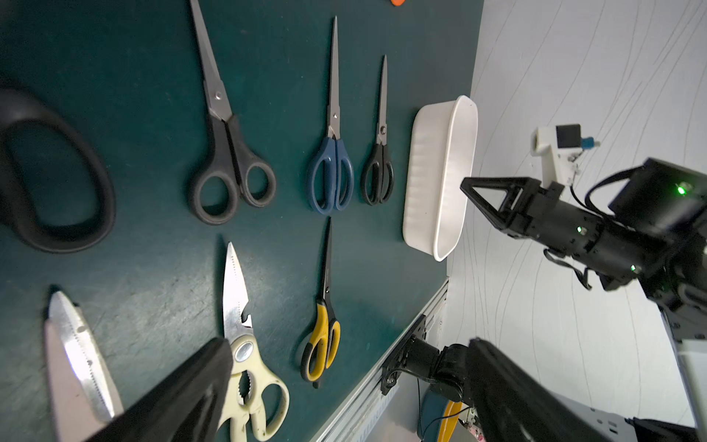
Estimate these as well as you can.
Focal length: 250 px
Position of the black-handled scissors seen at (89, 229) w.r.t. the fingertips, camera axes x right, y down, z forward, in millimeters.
(-128, -43, 26)

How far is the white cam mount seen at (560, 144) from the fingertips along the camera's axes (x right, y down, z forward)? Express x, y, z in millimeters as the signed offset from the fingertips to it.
(266, -131, 216)

